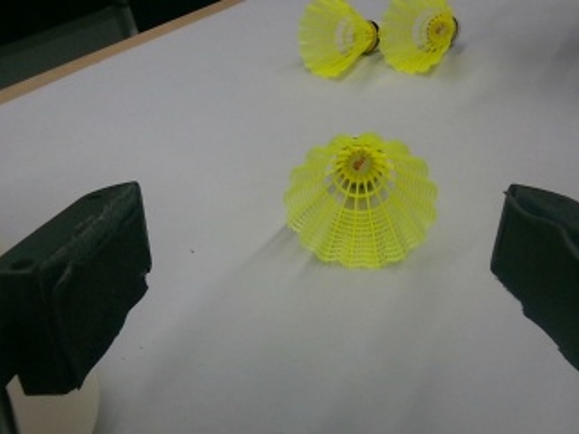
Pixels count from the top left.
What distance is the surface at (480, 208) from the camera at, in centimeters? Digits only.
20.6

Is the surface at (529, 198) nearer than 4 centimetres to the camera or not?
nope

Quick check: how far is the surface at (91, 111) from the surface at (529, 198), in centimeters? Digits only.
34.6

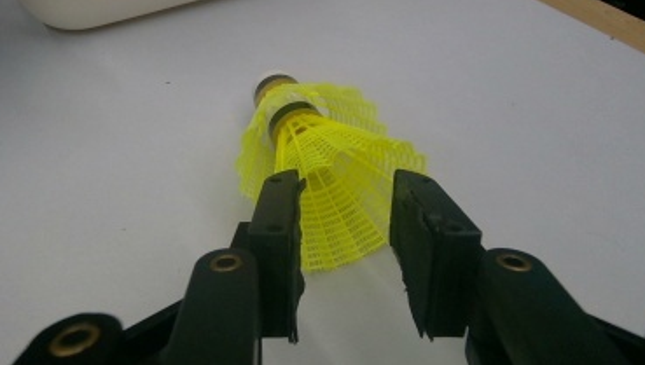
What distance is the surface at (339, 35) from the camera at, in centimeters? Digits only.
26.5

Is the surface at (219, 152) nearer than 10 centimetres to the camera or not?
nope

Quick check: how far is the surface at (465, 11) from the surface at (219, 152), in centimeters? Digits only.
22.7

